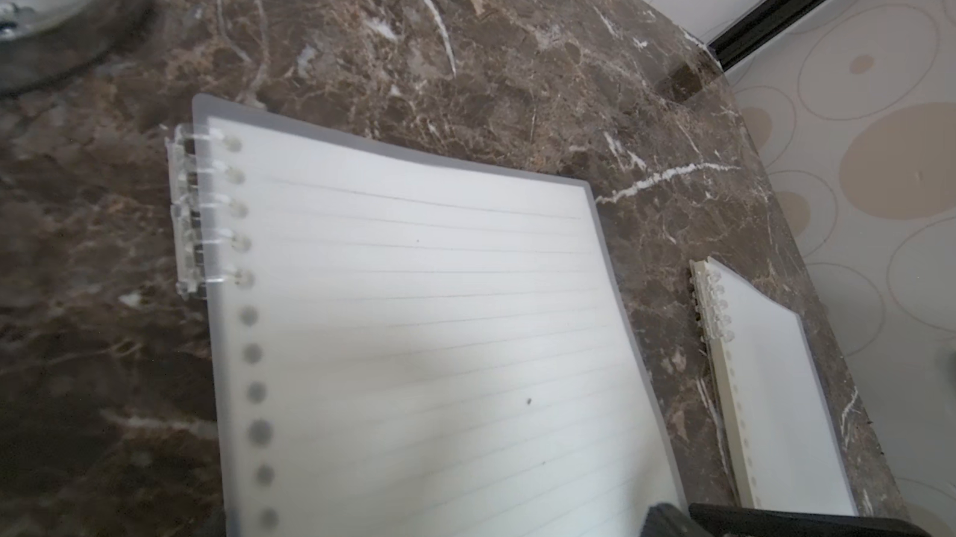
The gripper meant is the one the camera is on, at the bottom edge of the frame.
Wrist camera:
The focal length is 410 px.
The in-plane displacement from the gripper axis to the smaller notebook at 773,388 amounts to 22.3 cm to the right and 8.3 cm down.
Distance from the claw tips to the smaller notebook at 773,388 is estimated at 28.2 cm.
